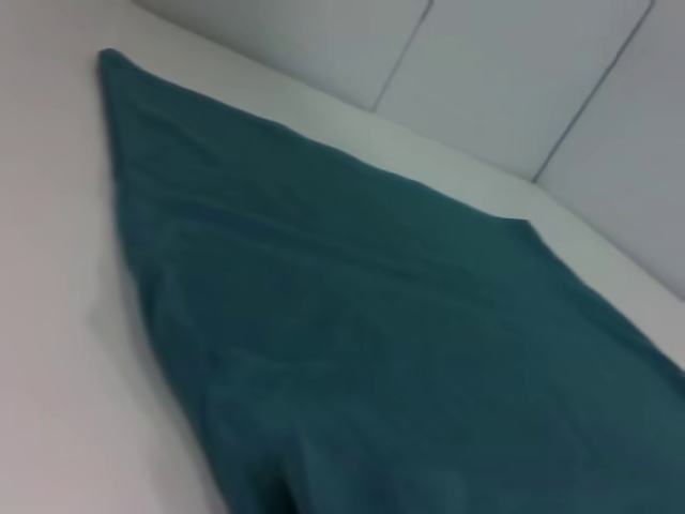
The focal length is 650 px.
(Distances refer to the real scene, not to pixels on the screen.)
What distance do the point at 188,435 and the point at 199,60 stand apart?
1.975 ft

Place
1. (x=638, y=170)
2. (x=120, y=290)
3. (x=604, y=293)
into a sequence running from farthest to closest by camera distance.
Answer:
(x=638, y=170) > (x=604, y=293) > (x=120, y=290)

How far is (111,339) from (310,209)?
258 millimetres

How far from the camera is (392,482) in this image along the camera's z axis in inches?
10.54

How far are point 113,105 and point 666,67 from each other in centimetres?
93.3

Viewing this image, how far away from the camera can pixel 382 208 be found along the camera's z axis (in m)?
0.597

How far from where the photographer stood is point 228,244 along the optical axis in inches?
14.98

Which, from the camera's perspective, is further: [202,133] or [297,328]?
[202,133]

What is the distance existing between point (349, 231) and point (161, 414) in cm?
28.0

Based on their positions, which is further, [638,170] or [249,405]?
[638,170]

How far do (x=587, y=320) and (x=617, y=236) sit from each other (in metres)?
0.525

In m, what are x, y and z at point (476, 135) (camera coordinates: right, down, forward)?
(0.245, -0.219, 1.133)

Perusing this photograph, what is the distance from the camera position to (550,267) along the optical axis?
0.706 metres

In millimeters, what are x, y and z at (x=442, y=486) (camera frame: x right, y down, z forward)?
(46, 97, 282)

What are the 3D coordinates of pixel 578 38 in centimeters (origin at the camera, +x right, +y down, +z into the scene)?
(40.5, -37.4, 109.9)

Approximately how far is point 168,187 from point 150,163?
0.030m

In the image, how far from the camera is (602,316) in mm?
636

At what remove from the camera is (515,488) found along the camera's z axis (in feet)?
1.015

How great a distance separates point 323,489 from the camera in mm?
243

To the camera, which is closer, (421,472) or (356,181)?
(421,472)

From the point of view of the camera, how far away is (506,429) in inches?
13.93

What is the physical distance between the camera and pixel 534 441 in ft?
1.177

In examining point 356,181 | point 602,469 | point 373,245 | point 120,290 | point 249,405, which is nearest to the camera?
point 249,405
